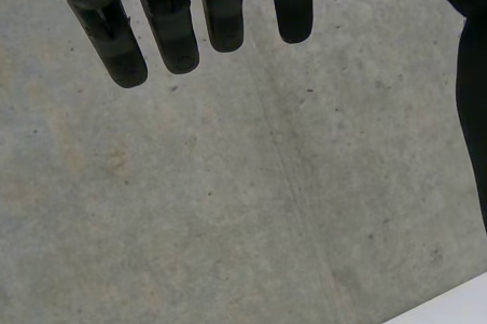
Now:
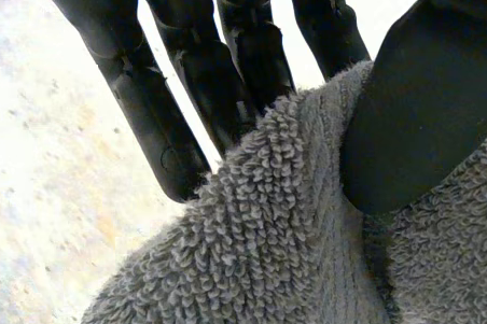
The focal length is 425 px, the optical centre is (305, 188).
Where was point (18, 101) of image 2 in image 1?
out of view
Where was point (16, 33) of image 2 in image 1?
out of view
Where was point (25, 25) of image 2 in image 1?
out of view
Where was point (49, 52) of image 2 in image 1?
out of view
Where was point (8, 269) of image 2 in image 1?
out of view
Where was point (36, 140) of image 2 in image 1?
out of view
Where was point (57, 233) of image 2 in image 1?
out of view
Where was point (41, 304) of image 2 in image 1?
out of view
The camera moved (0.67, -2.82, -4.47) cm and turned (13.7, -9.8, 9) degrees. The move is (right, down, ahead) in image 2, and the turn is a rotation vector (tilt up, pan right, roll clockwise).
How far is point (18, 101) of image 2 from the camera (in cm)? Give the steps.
In image 1: out of view, so can't triangulate
Depth by eye ≈ 75.9 cm
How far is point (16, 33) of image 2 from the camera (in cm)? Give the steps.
In image 1: out of view, so can't triangulate
Depth by eye ≈ 78.9 cm
